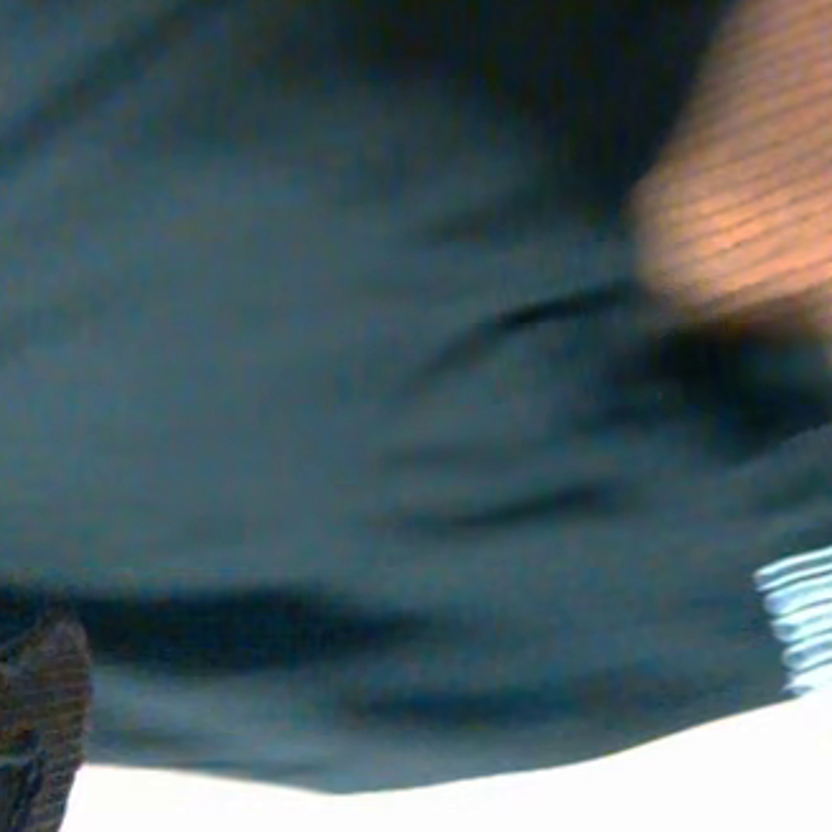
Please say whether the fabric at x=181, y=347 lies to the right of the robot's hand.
Nope.
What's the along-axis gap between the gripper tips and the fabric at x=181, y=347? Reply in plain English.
Along the tool axis, the fabric at x=181, y=347 sits beyond the tool tip by 12.3 centimeters.
